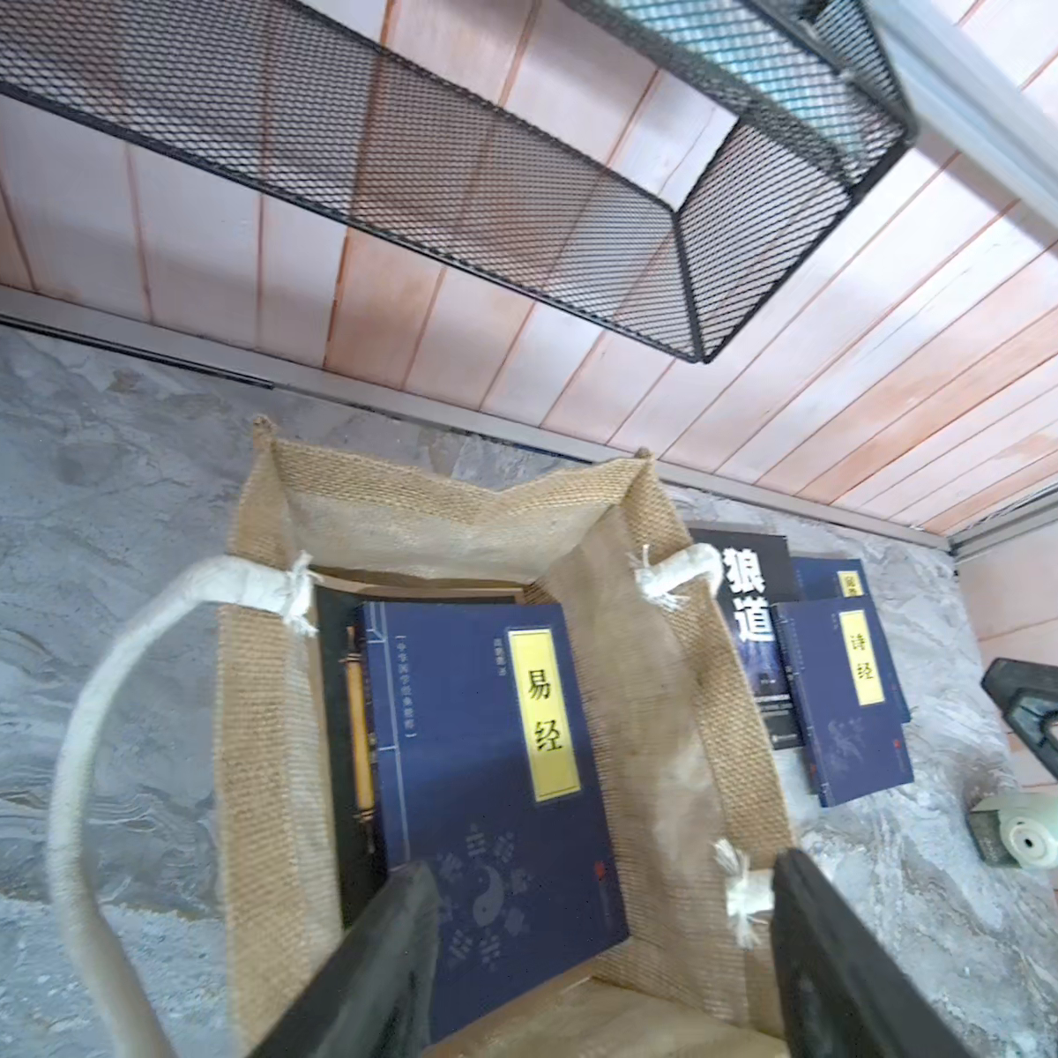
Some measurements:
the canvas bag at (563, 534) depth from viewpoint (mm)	308
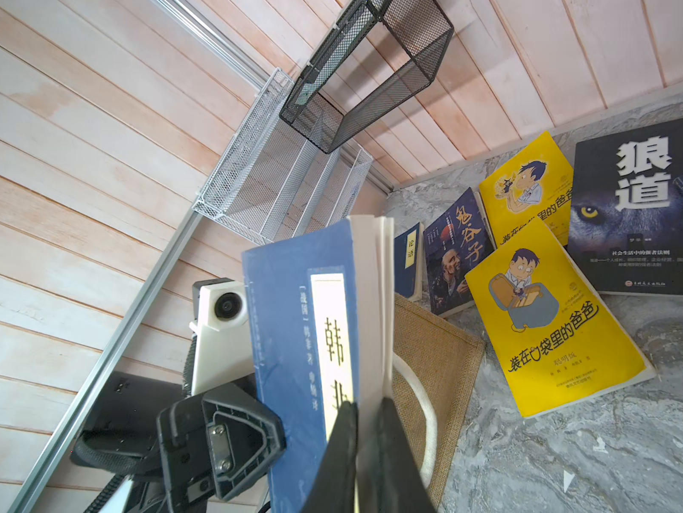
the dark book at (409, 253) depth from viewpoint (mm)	689
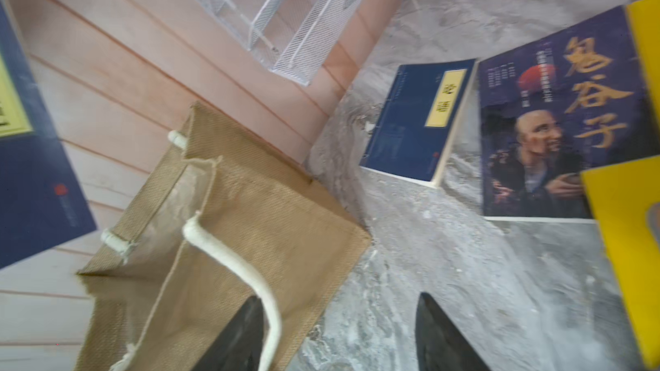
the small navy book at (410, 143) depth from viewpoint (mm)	407
